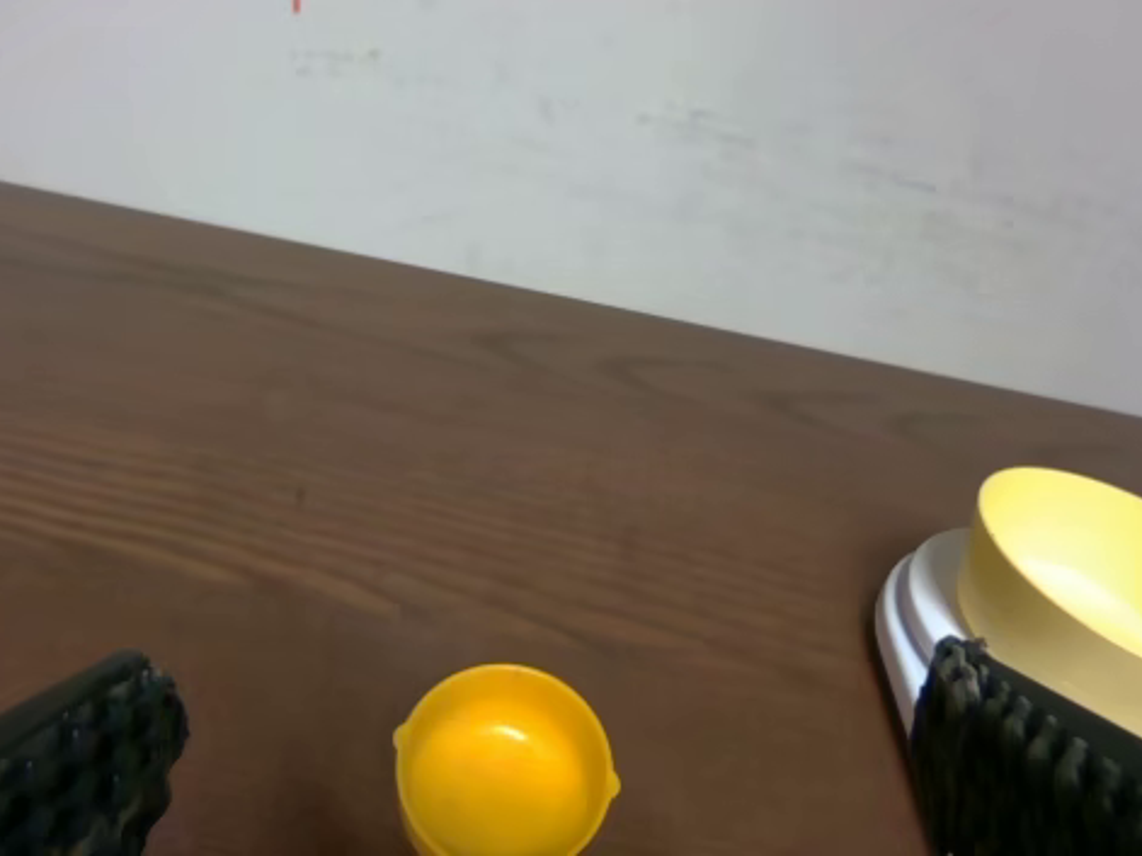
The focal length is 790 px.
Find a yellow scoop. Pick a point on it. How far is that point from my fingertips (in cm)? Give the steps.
Where the fingertips would meet: pixel (546, 699), depth ≈ 9.5 cm
Yellow scoop: pixel (507, 782), depth ≈ 25.2 cm
Forward = object depth - fingertip depth = 25.2 - 9.5 = 15.7 cm
Right of the fingertips ≈ -1.4 cm
Down from the fingertips ≈ 8.2 cm
Straight-line distance = √(forward² + right² + down²) = √(15.7² + (-1.4)² + 8.2²) = 17.8 cm
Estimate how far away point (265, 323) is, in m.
0.486
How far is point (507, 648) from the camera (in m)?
0.310
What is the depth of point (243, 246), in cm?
57.4
